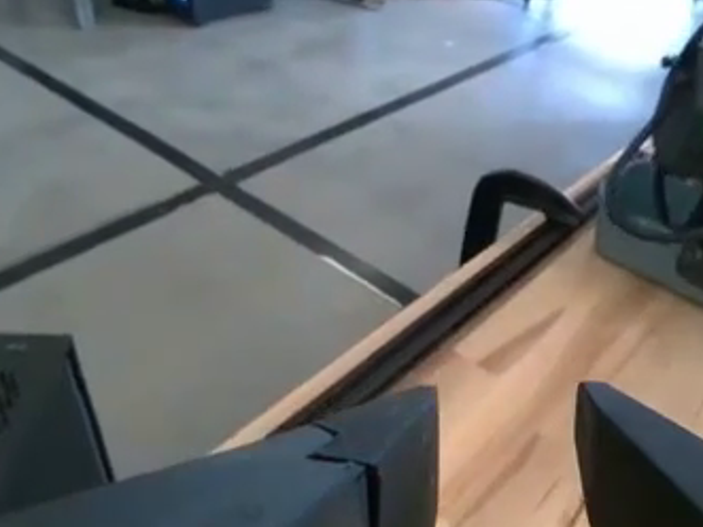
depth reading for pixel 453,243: 2.09 m
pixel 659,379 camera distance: 0.48 m
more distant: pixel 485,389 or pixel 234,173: pixel 234,173
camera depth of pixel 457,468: 0.42 m
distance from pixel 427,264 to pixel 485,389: 1.53 m
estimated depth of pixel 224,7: 3.50 m
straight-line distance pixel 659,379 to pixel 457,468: 0.18 m
